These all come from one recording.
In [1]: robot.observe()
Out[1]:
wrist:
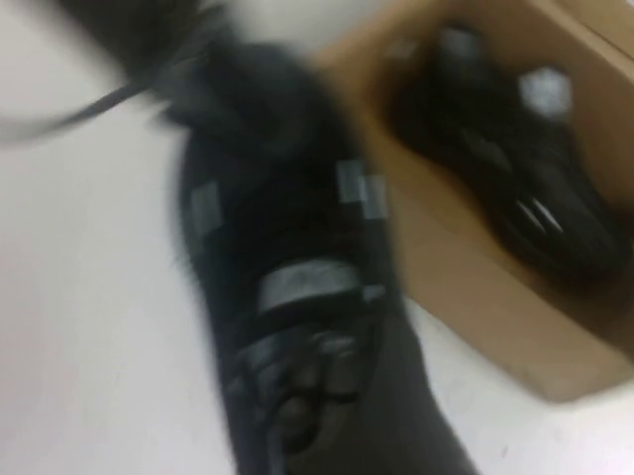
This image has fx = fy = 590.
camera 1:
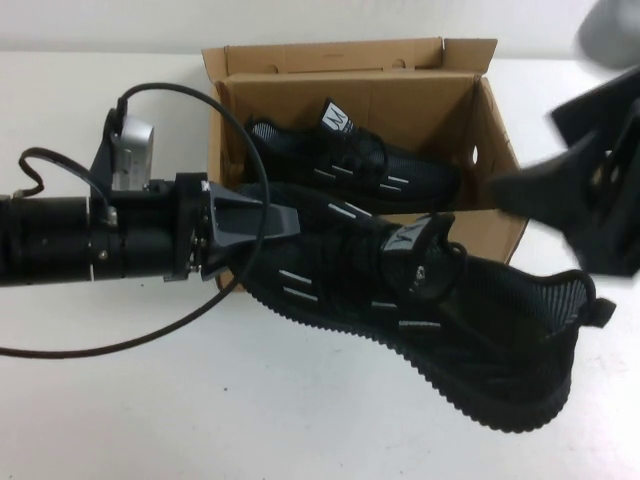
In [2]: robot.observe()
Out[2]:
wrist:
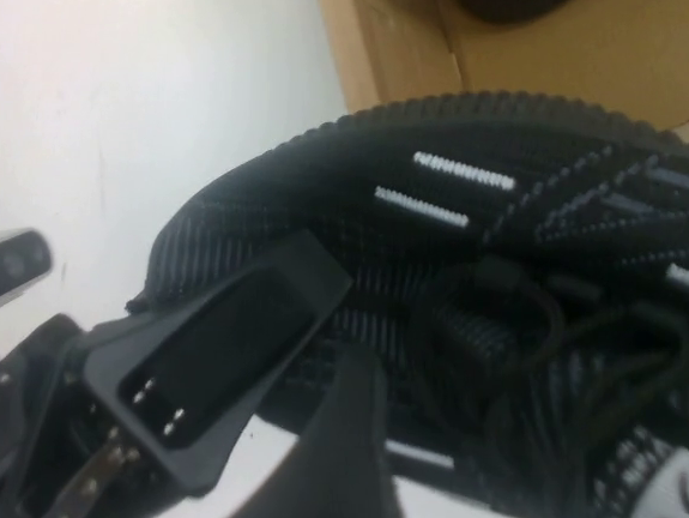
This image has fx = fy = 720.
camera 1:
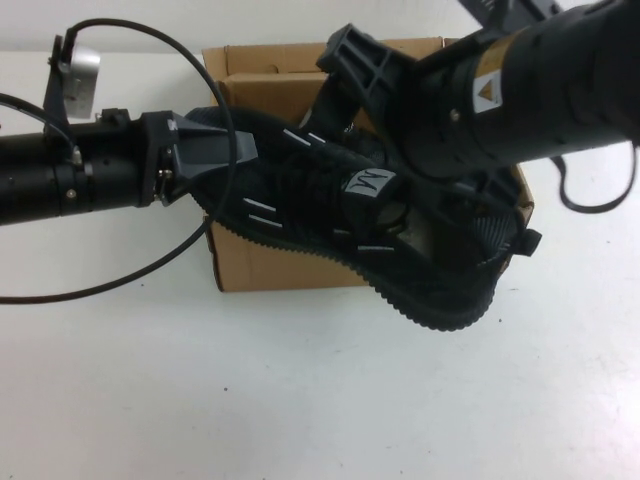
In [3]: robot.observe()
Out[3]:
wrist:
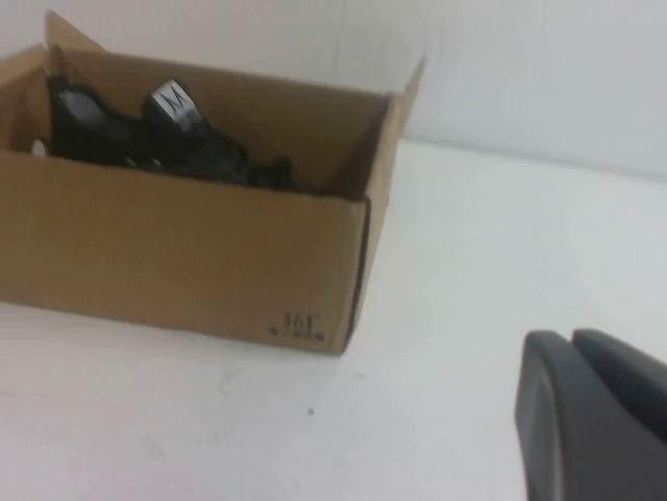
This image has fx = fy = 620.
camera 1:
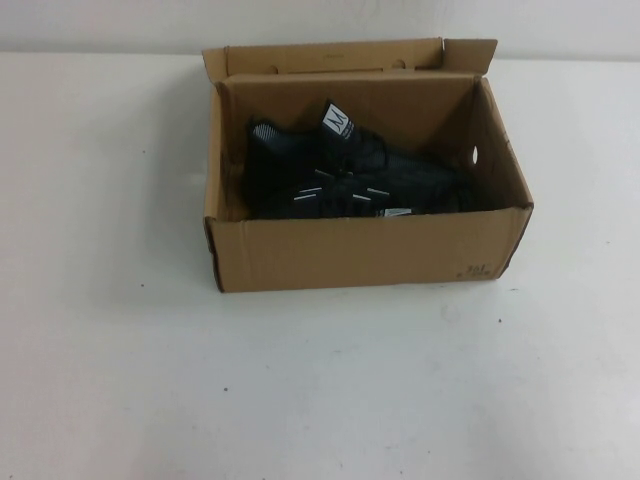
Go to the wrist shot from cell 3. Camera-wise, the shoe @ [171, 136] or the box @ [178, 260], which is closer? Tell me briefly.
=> Looks like the box.
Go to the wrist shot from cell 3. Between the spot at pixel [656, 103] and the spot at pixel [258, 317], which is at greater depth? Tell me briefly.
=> The spot at pixel [656, 103], I'd say.
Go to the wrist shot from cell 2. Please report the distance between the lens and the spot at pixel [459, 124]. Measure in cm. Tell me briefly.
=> About 16.5 centimeters from the camera.
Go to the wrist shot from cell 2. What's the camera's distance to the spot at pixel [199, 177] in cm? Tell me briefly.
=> Depth: 57.6 centimeters.
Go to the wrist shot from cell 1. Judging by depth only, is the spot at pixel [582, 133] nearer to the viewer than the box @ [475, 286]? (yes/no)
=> No.
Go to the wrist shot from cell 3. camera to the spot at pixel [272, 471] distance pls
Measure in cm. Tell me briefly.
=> I'd estimate 33.0 centimeters.
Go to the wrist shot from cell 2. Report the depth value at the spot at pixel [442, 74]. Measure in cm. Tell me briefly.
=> I'd say 41.8 centimeters.
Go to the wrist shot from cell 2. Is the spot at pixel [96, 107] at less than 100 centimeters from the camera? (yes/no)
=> Yes.
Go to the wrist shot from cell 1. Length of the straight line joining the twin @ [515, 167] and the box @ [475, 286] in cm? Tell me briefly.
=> Estimated: 12.0 centimeters.
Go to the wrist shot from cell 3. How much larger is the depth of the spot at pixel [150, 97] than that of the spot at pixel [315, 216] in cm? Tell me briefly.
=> The gap is 14.1 centimeters.
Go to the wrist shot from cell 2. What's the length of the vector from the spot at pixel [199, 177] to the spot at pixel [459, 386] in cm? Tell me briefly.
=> Around 44.2 centimeters, point to point.
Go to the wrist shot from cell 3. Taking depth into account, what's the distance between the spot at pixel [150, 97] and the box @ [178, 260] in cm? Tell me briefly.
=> I'd say 16.4 centimeters.
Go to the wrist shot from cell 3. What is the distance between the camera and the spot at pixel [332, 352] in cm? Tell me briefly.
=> I'd estimate 41.0 centimeters.
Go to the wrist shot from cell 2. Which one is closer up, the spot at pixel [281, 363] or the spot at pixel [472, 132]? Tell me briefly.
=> The spot at pixel [472, 132] sits closer.
